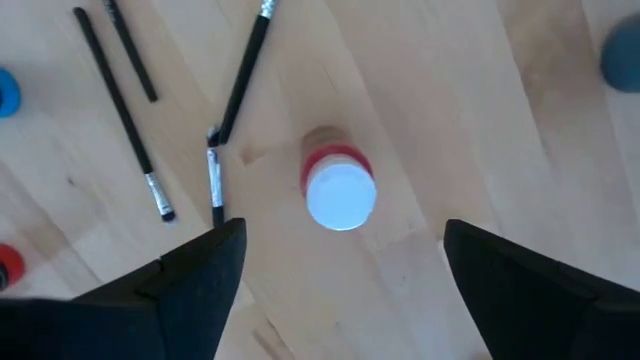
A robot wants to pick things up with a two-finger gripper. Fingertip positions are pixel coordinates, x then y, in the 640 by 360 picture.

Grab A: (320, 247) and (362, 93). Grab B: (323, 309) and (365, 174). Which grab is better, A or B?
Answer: A

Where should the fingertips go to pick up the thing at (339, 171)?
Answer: [[276, 189], [390, 159]]

